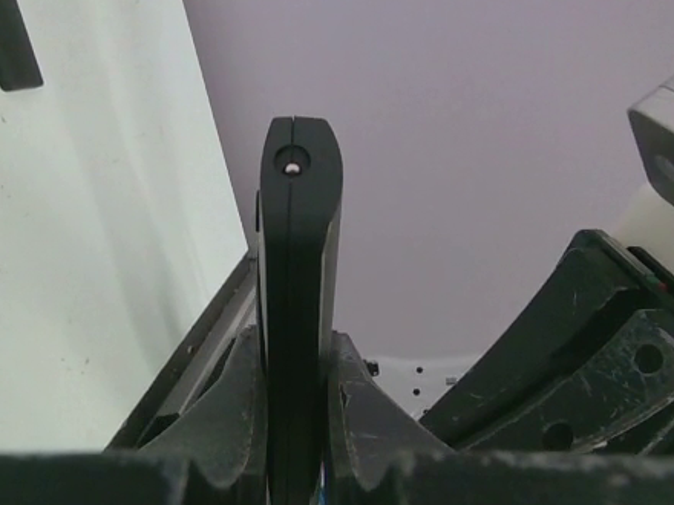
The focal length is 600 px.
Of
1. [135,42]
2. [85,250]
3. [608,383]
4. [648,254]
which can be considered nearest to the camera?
[608,383]

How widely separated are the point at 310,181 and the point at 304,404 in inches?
1.56

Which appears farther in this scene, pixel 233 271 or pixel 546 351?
pixel 233 271

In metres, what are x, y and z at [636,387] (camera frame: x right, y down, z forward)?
(0.081, 0.037, 0.165)

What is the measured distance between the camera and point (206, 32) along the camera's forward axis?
73.0 centimetres

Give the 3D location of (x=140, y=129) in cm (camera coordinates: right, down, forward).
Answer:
(-16.8, -10.5, 50.1)

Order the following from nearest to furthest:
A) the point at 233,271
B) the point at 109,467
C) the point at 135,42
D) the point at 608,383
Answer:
the point at 109,467
the point at 608,383
the point at 135,42
the point at 233,271

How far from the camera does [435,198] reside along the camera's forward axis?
78.0cm

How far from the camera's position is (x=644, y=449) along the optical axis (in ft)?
0.57

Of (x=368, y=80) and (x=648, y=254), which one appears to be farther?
(x=368, y=80)

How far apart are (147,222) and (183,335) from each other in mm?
107

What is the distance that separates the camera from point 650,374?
16.4 cm

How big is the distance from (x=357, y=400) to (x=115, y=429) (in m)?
0.34

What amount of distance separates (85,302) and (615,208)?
0.64m

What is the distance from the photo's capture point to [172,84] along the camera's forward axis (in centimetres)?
58.9

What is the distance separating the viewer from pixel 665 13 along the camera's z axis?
674mm

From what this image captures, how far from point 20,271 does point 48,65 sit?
0.482ft

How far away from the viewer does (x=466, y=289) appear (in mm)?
821

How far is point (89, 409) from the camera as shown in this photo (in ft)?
1.20

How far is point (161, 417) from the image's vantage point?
47.0cm

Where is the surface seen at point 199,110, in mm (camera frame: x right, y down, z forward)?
(-152, -157, 654)

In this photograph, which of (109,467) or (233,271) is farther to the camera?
(233,271)

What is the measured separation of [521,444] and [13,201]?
0.29 meters
